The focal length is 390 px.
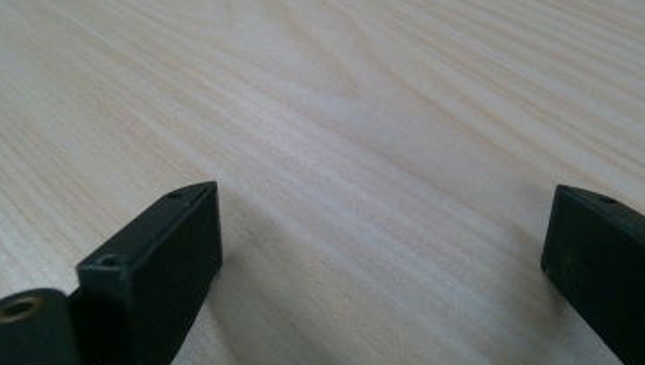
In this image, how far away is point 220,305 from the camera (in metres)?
0.098

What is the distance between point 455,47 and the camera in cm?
13.3

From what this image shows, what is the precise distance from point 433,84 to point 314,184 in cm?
5.3

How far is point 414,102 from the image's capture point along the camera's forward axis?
12.3cm

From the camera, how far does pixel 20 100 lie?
0.431 ft

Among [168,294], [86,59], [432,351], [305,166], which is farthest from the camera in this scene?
[86,59]

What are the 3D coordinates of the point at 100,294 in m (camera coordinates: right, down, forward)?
(-0.031, 0.016, 0.057)

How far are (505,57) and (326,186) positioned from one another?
0.259 ft

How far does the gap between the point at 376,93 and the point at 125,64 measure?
0.087m

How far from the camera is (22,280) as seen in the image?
0.104 meters

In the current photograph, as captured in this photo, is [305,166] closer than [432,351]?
No

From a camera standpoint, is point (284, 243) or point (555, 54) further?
point (555, 54)

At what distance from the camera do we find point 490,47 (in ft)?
0.435

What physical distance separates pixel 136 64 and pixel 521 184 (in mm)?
131

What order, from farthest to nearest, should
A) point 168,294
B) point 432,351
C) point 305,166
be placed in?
point 305,166 → point 432,351 → point 168,294

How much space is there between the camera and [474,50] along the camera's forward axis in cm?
13.2

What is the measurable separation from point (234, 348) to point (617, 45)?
158 mm

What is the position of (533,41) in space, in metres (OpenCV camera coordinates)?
(0.076, -0.051, 0.133)

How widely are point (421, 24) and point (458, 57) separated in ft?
0.067

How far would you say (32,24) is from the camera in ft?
0.487

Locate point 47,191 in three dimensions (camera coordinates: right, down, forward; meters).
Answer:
(-0.079, 0.002, 0.115)

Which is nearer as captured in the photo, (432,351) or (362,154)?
(432,351)

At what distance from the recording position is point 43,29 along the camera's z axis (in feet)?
0.482
